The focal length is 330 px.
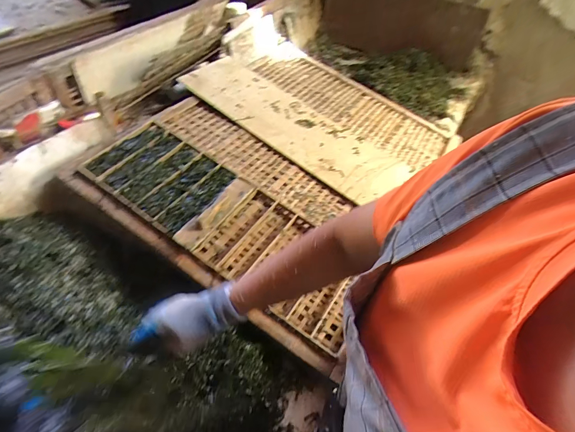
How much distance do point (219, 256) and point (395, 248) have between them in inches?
19.24

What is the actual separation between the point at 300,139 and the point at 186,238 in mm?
476

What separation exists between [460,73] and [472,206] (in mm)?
1654

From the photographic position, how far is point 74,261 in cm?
71.3

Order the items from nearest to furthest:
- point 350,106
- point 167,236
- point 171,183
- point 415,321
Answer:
point 415,321 → point 167,236 → point 171,183 → point 350,106

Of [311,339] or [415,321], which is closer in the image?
[415,321]

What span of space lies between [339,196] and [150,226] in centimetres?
47.4

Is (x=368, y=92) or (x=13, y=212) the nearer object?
(x=13, y=212)

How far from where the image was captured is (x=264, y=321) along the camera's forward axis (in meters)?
0.628

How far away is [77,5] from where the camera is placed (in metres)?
1.566

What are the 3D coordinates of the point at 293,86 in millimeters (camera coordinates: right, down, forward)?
(20, -456, 1151)

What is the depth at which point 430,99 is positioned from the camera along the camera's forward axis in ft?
4.511

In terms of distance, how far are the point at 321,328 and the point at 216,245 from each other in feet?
0.942

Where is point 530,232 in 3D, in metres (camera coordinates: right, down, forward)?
(0.144, 0.010, 0.194)

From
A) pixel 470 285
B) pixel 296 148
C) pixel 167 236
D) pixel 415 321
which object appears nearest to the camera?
pixel 470 285

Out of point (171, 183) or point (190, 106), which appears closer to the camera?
point (171, 183)

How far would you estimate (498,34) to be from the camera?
4.766 feet

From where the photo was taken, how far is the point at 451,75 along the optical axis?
1.541 metres

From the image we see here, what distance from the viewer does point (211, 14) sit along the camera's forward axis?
1.175m

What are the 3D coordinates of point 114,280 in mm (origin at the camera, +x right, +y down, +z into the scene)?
(-383, 142, 724)

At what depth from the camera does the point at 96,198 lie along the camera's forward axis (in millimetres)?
731

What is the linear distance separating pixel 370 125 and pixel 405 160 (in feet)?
0.584

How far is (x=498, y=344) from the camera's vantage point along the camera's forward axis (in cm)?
18.4
